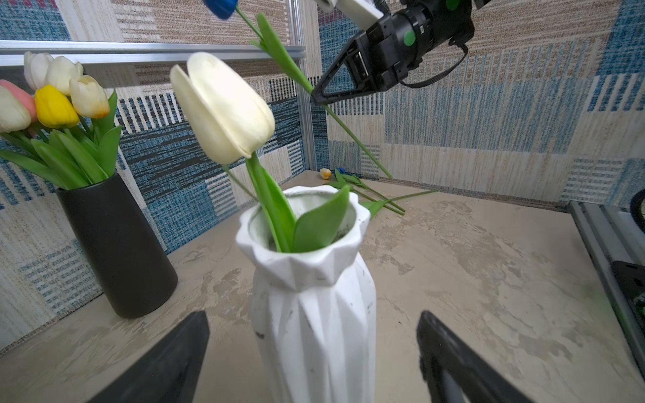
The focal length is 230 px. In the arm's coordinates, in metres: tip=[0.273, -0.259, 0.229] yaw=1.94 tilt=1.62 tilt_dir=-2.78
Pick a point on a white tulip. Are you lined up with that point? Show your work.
White tulip: pixel (229, 115)
Spot straight below the gripper: below the image
Error right in the image ≈ -0.020 m
Error up in the image ≈ 0.028 m
Image right, in the arm's axes = (cos(yaw), sin(yaw)) = (cos(1.94), sin(1.94)) = (-0.361, 0.933)
Image up, in the arm's axes = (-sin(yaw), cos(yaw)) = (-0.933, -0.361)
Move = error right × image right + error up × image up = -0.020 × (-0.361, 0.933) + 0.028 × (-0.933, -0.361) = (-0.019, -0.029) m
Target = tip + move = (0.273, -0.259) + (-0.019, -0.029) = (0.254, -0.288) m
Length of the move = √((-0.019)² + (-0.029)²) = 0.035 m
Lined up (within 0.02 m)? 0.035 ≥ 0.02, so no
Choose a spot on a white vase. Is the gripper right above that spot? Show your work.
White vase: pixel (314, 291)
Spot straight below the gripper: below the image
Error right in the image ≈ 0.003 m
Error up in the image ≈ 0.017 m
Image right, in the arm's axes = (cos(yaw), sin(yaw)) = (cos(1.94), sin(1.94)) = (-0.361, 0.933)
Image up, in the arm's axes = (-sin(yaw), cos(yaw)) = (-0.933, -0.361)
Move = error right × image right + error up × image up = 0.003 × (-0.361, 0.933) + 0.017 × (-0.933, -0.361) = (-0.017, -0.003) m
Target = tip + move = (0.273, -0.259) + (-0.017, -0.003) = (0.256, -0.262) m
Length of the move = √((-0.017)² + (-0.003)²) = 0.017 m
Lined up (within 0.02 m)? 0.017 < 0.02, so yes
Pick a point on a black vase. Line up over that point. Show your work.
Black vase: pixel (135, 273)
Spot straight below the gripper: below the image
Error right in the image ≈ -0.290 m
Error up in the image ≈ 0.216 m
Image right, in the arm's axes = (cos(yaw), sin(yaw)) = (cos(1.94), sin(1.94)) = (-0.361, 0.933)
Image up, in the arm's axes = (-sin(yaw), cos(yaw)) = (-0.933, -0.361)
Move = error right × image right + error up × image up = -0.290 × (-0.361, 0.933) + 0.216 × (-0.933, -0.361) = (-0.097, -0.349) m
Target = tip + move = (0.273, -0.259) + (-0.097, -0.349) = (0.176, -0.608) m
Length of the move = √((-0.097)² + (-0.349)²) = 0.362 m
Already lined up (within 0.02 m)? 0.362 ≥ 0.02, so no
